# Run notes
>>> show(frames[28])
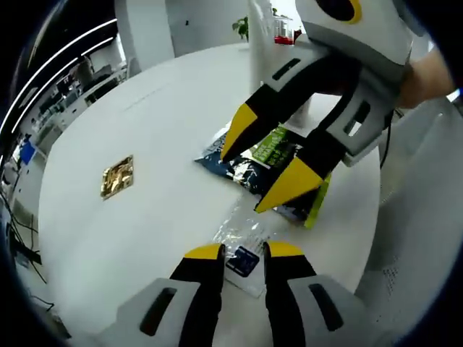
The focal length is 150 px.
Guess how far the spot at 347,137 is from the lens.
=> Approx. 67 mm
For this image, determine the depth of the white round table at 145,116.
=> Approx. 280 mm
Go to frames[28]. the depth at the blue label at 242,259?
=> Approx. 116 mm
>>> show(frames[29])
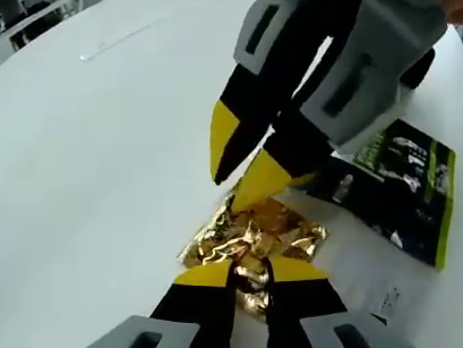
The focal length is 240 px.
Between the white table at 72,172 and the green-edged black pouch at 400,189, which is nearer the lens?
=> The green-edged black pouch
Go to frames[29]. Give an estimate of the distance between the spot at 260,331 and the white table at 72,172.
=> Approx. 188 mm
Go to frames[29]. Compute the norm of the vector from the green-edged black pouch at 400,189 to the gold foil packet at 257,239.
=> Approx. 107 mm
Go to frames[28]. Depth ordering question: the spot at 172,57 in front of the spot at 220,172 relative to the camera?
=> No
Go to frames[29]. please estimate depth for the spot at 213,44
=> Approx. 282 mm
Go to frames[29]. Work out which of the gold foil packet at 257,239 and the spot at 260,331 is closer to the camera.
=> The spot at 260,331
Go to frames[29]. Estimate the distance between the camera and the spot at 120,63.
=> Approx. 281 mm
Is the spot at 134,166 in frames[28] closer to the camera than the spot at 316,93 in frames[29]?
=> No
